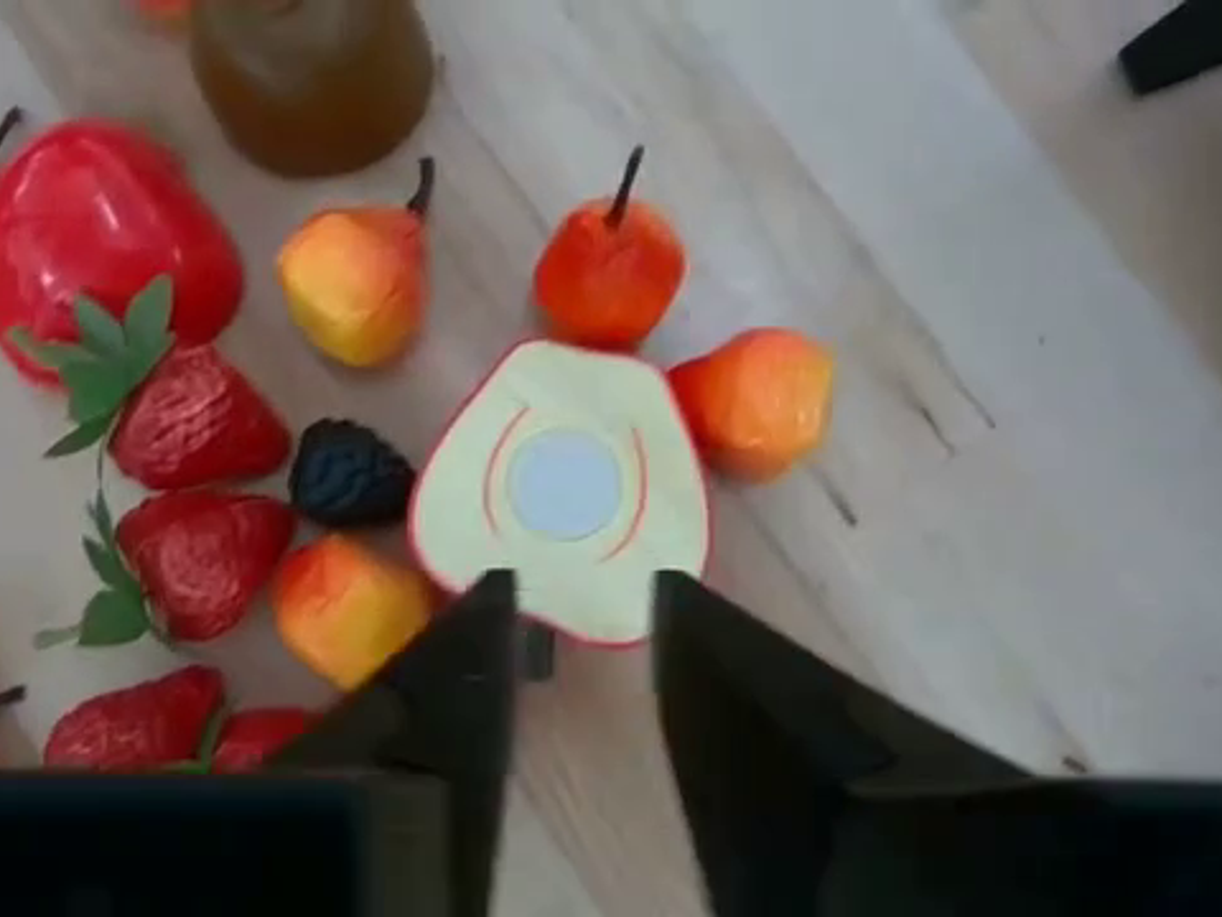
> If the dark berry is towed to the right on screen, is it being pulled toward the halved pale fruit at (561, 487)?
yes
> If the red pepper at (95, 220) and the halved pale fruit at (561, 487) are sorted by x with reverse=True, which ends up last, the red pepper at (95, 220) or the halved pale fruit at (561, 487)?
the red pepper
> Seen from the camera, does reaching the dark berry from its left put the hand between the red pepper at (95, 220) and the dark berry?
yes
